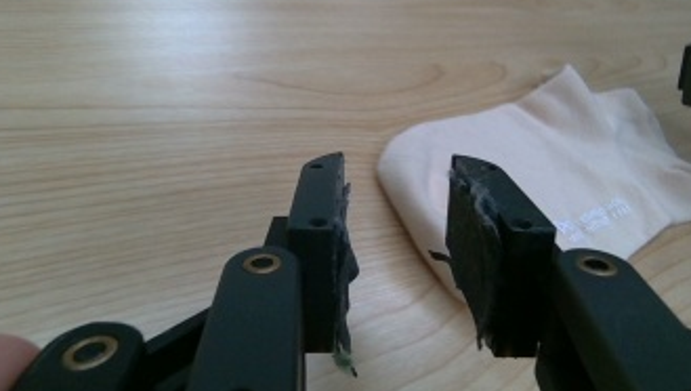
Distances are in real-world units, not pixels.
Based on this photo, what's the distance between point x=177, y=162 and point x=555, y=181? 5.7 inches.
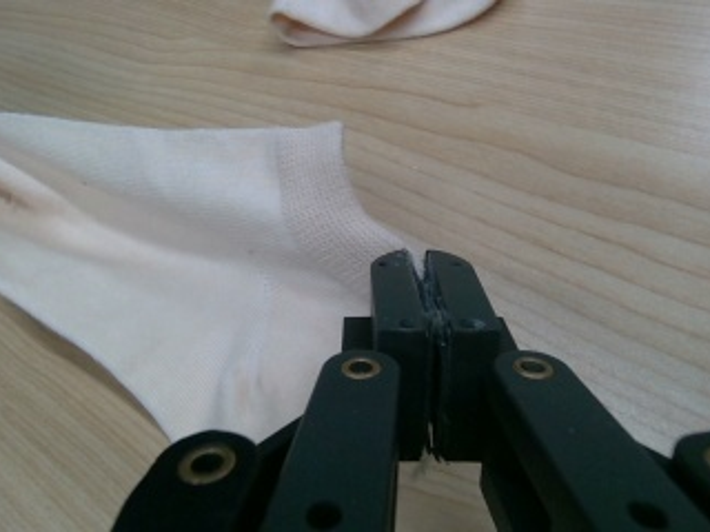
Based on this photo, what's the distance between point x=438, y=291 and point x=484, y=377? 0.7 inches.
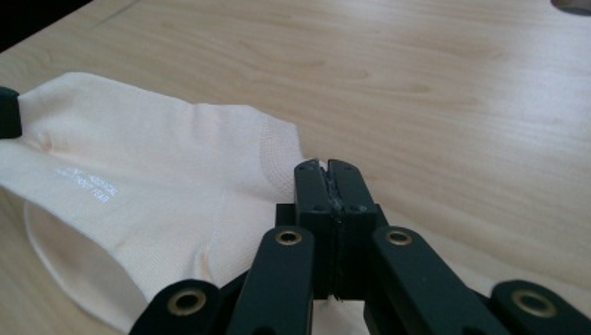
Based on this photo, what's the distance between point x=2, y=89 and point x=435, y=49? 11.8 inches.
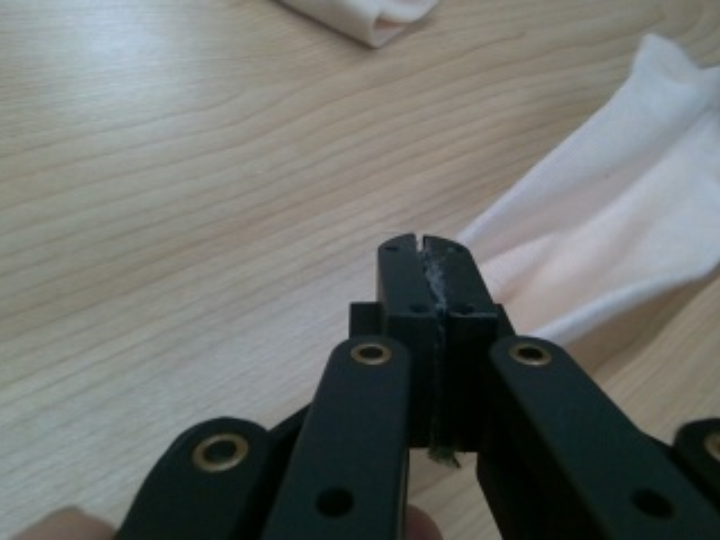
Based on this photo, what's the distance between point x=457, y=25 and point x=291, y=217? 5.8 inches.
